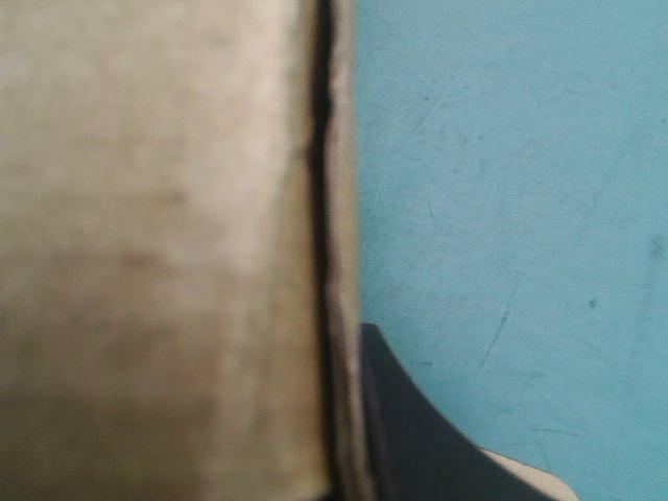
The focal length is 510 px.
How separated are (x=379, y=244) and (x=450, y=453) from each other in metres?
0.16

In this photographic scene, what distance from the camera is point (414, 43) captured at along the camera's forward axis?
247 mm

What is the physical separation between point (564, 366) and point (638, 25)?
164 mm

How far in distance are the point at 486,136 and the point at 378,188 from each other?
0.06m

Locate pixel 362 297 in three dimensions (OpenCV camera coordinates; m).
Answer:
(0.013, 0.031, 0.221)

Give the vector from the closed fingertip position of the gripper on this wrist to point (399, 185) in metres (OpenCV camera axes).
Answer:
(0.029, -0.051, 0.110)

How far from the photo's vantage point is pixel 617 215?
0.23 m

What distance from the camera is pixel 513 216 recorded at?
0.745 feet

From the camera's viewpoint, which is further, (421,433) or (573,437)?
(573,437)

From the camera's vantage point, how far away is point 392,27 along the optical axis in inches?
9.83

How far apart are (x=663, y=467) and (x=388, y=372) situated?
0.17m

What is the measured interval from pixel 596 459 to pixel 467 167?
0.13 m

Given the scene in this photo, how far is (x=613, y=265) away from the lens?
0.22 metres

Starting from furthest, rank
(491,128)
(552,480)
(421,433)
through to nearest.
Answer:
(491,128), (552,480), (421,433)

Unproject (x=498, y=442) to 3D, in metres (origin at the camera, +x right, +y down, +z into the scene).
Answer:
(0.066, 0.086, 0.207)

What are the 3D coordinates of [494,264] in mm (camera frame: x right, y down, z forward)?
(70, 17, 223)

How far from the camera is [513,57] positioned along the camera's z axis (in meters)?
0.24

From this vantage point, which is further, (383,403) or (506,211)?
(506,211)

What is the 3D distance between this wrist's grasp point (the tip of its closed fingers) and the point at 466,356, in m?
0.11

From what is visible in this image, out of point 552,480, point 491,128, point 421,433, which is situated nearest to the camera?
point 421,433

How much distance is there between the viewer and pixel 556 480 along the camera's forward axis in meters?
0.20

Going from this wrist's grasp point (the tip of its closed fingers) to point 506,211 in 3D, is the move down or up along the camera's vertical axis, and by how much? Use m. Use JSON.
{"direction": "up", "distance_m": 0.039}

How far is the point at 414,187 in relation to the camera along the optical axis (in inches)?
9.12

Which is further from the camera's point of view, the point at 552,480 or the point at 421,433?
the point at 552,480

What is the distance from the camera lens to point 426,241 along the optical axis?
22.6cm

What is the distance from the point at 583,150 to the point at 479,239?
0.207 feet

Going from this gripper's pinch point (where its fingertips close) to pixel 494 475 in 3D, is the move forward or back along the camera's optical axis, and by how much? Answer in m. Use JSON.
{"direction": "back", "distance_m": 0.056}
